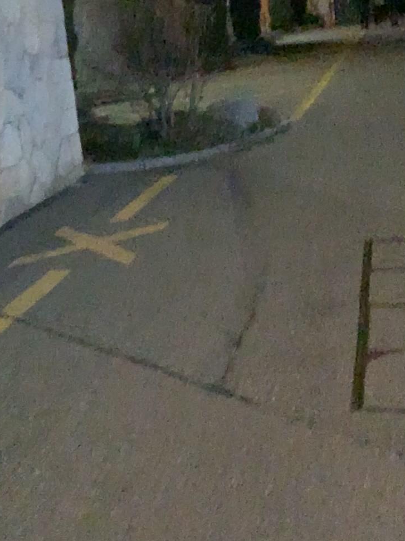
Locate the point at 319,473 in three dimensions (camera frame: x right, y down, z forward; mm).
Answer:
(351, 611, 2791)

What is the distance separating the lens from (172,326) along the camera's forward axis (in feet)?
13.7

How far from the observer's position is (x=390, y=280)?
178 inches

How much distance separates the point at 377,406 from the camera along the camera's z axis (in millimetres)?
3200

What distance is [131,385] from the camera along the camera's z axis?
3.52 metres

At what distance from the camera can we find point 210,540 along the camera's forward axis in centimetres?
247

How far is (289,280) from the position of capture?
461 centimetres

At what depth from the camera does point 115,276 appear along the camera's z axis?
4927 millimetres

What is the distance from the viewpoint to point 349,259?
4.81 meters

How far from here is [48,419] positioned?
128 inches
